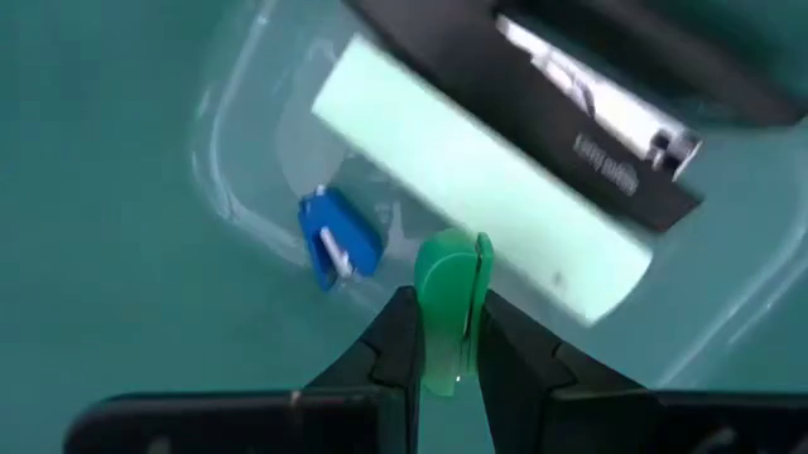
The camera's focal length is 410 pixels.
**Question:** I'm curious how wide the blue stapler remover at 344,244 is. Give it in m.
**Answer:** The blue stapler remover at 344,244: about 0.026 m.

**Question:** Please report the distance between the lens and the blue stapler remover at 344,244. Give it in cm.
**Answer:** About 16.2 cm.

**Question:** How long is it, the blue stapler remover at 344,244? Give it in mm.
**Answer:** Somewhere around 36 mm.

